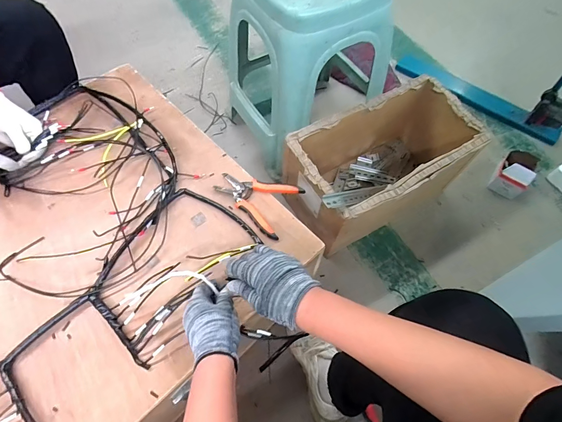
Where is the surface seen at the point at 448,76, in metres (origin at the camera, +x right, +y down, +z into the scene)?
(0.626, -0.502, 1.242)

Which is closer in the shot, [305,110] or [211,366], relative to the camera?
[211,366]

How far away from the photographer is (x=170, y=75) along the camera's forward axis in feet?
3.938

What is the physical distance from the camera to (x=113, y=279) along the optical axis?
54.9 cm

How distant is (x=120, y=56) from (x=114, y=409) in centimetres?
144.1

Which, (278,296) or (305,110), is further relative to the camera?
(305,110)

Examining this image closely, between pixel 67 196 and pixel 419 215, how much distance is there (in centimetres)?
90.5

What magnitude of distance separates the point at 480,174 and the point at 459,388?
908 millimetres

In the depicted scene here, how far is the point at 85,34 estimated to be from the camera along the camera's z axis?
141.0 centimetres

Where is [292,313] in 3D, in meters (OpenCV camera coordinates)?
(0.013, 0.119, 0.388)

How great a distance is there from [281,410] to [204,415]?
472mm

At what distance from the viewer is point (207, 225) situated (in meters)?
0.605

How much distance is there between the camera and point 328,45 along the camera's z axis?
2.286 ft

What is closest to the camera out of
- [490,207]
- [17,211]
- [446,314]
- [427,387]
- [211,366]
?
[427,387]

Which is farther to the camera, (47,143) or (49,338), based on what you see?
(47,143)

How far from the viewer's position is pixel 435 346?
33.9 cm

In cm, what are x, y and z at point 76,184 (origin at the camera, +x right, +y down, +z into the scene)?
(-39.6, -5.1, 64.2)

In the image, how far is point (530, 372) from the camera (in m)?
0.305

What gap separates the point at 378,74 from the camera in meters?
0.856

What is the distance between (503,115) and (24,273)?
1.422 metres

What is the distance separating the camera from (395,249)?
3.009 ft

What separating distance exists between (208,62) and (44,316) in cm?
101.5

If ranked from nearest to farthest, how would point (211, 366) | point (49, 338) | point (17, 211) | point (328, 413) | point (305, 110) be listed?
point (211, 366), point (49, 338), point (17, 211), point (328, 413), point (305, 110)
